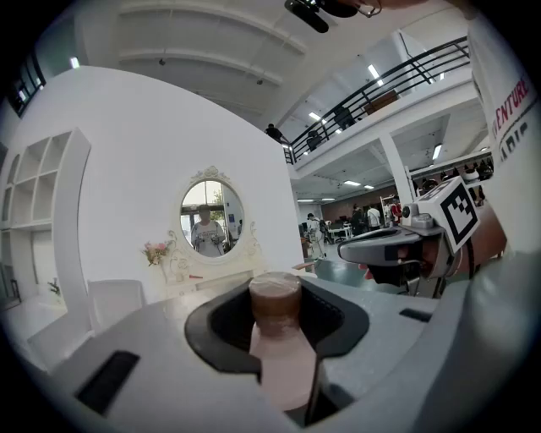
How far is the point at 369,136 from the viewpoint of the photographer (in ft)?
6.391

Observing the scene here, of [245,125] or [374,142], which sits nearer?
[245,125]

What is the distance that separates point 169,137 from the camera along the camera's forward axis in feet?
2.442

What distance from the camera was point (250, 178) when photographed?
109.0 cm

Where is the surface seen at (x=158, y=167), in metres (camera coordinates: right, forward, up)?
(-0.798, 0.693, 0.343)

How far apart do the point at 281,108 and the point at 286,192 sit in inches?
178.71

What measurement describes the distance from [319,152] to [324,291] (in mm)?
3660

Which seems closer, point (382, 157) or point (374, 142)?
point (374, 142)

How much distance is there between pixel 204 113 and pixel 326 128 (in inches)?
132.36

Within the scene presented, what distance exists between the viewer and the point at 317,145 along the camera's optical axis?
3.448 m

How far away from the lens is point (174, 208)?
2.394 ft

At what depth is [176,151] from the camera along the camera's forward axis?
0.769m

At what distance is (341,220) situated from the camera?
545.9 cm

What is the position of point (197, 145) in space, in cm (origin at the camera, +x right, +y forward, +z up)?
(-59.7, 86.5, 56.8)

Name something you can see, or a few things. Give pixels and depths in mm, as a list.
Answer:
- small bottle [276,334]: 74 mm

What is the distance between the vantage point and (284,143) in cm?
375.5

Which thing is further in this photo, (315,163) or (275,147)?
(315,163)

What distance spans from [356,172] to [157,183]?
5277mm
